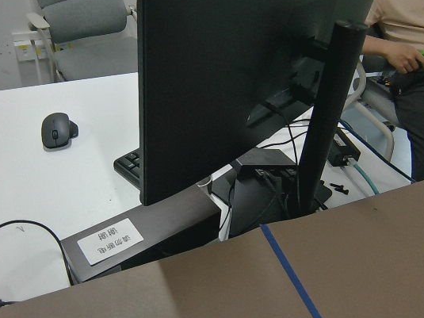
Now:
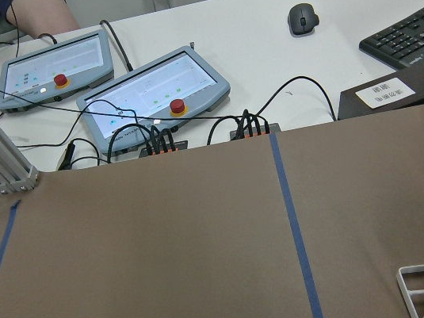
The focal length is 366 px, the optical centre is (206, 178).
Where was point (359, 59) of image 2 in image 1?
[111, 182]
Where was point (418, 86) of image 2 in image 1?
[148, 229]
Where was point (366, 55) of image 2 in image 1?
[120, 176]
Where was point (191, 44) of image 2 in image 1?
out of view
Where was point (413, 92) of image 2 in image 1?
[141, 238]
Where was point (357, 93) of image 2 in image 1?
[79, 241]
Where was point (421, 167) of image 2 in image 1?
out of view
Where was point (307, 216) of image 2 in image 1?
out of view
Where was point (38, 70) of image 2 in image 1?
out of view
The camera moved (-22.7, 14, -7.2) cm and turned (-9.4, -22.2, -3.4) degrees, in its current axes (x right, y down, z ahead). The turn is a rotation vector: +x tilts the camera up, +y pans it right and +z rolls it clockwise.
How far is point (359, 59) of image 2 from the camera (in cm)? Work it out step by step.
In image 1: (111, 182)
Lens distortion: small
With the camera's turn undone = (111, 182) rotated by (9.4, 22.2, 3.4) degrees = (257, 120)
Parallax in x = 257 − 359 = -102 px
Pixels from centre = 257 − 206 = 51 px
Depth = (focal length × move right − pixels from centre × move ahead) ÷ parallax = (366 × (-22.7) − 51 × (-7.2)) ÷ (-102) = (-8308.2 − (-367.2)) ÷ (-102) = -7941 ÷ (-102) = 77.9 cm
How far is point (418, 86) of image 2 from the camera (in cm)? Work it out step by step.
In image 1: (148, 229)
Lens distortion: small
With the camera's turn undone = (148, 229) rotated by (9.4, 22.2, 3.4) degrees = (291, 169)
Parallax in x = 291 − 418 = -127 px
Pixels from centre = 291 − 206 = 85 px
Depth = (focal length × move right − pixels from centre × move ahead) ÷ parallax = (366 × (-22.7) − 85 × (-7.2)) ÷ (-127) = (-8308.2 − (-612)) ÷ (-127) = -7696.2 ÷ (-127) = 60.6 cm
